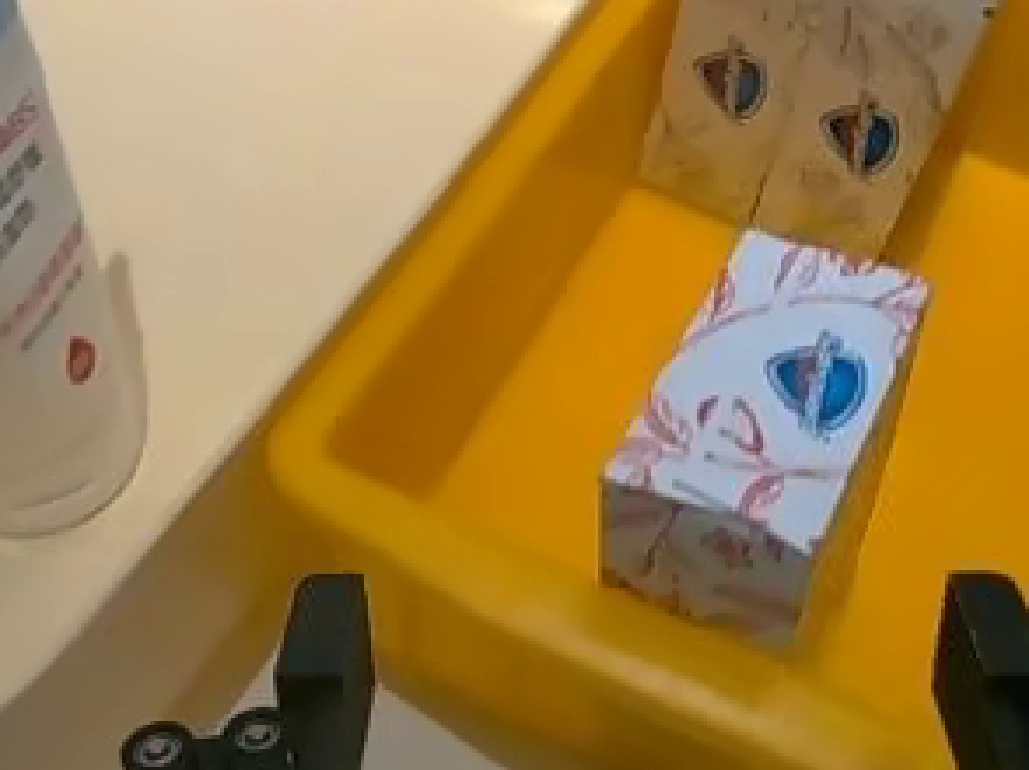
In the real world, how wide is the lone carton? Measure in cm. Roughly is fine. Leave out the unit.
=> 4
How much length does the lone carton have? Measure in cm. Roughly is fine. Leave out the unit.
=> 7
